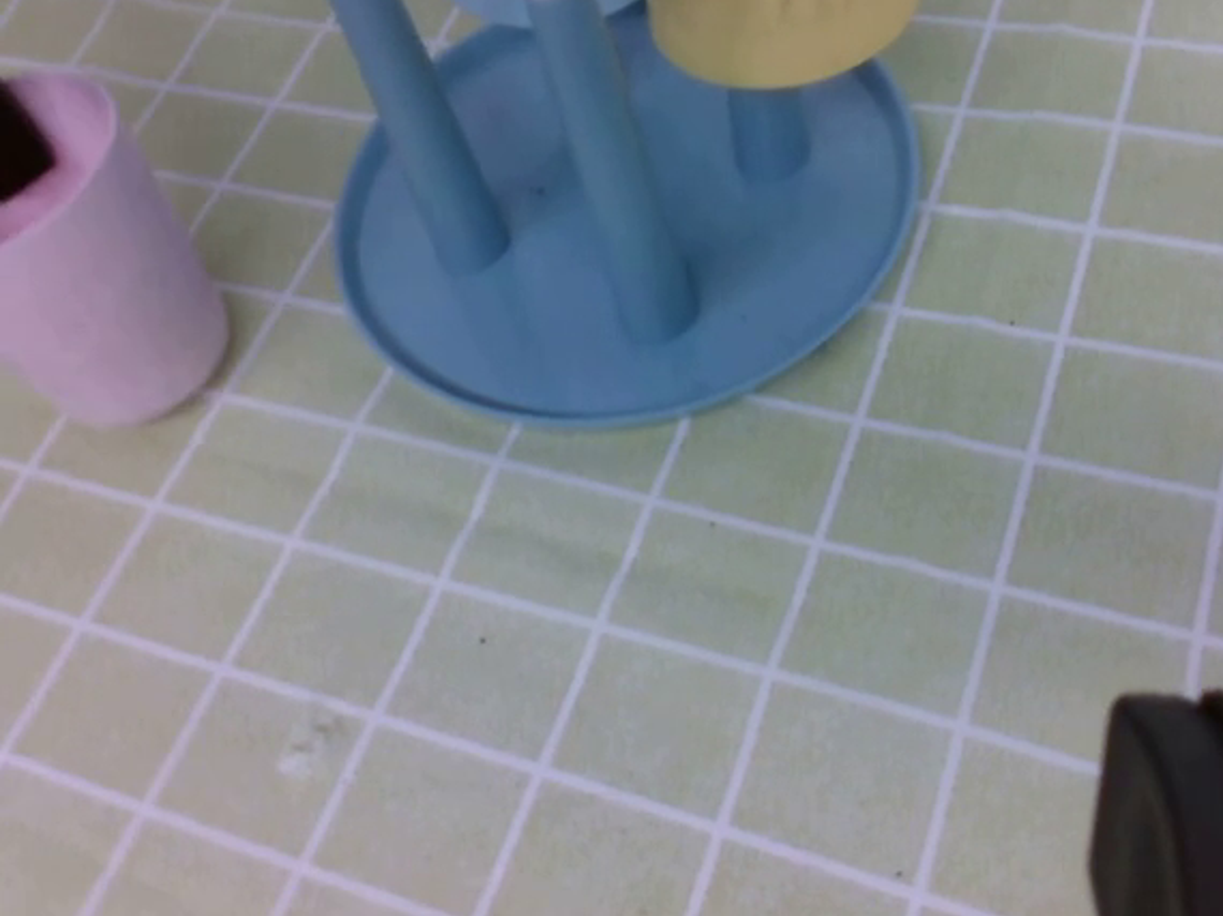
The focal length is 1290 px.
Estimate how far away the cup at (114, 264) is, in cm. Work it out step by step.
Real size ≈ 10.4 cm
Endpoints: (114, 108), (114, 425)
Size in the image = 425 − 108 = 317 px
Distance from the camera = focal length × real size / size in the image = 1290 × 10.4 / 317 = 42.3 cm
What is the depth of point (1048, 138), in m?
0.44
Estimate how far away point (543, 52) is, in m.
0.32
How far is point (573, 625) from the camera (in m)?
0.37
